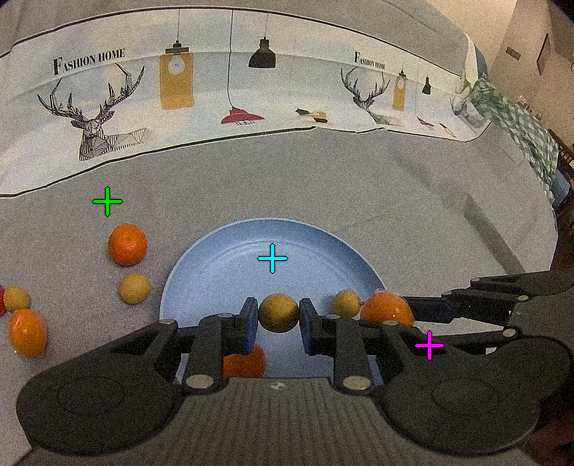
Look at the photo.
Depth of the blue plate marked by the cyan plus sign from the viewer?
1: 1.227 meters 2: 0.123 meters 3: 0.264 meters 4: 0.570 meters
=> 3
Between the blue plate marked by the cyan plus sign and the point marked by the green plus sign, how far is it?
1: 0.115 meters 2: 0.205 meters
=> 2
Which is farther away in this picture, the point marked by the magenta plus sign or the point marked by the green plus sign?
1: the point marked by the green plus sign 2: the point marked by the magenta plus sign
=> 1
